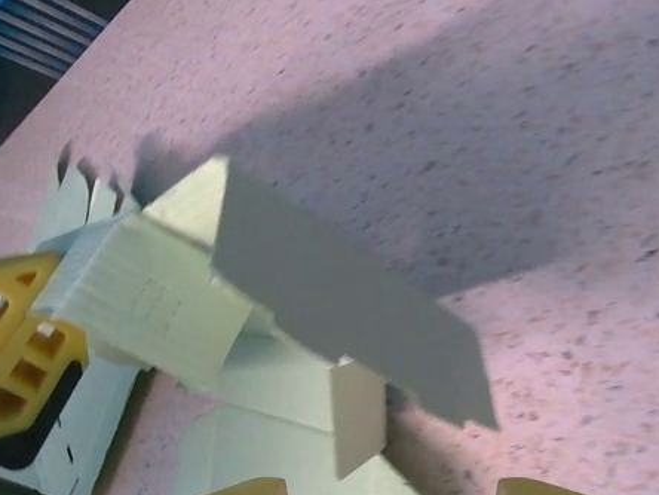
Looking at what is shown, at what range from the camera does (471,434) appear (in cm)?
21.1

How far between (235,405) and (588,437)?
0.187 m

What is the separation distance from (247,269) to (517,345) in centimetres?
12.3

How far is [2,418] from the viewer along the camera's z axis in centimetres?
18.7

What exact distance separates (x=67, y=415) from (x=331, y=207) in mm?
319

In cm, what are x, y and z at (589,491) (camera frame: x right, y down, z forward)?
(8.4, 7.8, 17.5)

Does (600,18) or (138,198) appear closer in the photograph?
(600,18)

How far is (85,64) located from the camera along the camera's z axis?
0.610 m

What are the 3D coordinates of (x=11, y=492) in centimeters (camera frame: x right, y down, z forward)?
(-11.1, 8.5, 20.5)

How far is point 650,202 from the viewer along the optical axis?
18.1cm

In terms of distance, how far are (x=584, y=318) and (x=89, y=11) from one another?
542 mm

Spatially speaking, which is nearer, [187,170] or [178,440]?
[178,440]

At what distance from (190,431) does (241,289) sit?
0.254 meters

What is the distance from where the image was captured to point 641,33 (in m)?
0.195

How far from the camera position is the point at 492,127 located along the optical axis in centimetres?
23.4

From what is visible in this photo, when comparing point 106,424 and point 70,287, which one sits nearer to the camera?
point 70,287

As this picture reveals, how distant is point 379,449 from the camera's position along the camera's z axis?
0.235m

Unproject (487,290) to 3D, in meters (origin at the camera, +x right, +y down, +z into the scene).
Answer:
(0.061, 0.017, 0.219)

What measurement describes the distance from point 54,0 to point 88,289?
0.490m

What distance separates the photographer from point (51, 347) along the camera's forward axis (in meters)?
0.200

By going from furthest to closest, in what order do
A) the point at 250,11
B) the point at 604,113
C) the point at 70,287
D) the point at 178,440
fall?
1. the point at 250,11
2. the point at 178,440
3. the point at 604,113
4. the point at 70,287

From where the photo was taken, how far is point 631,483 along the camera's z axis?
0.166 meters

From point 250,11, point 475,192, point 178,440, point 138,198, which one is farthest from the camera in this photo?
point 138,198
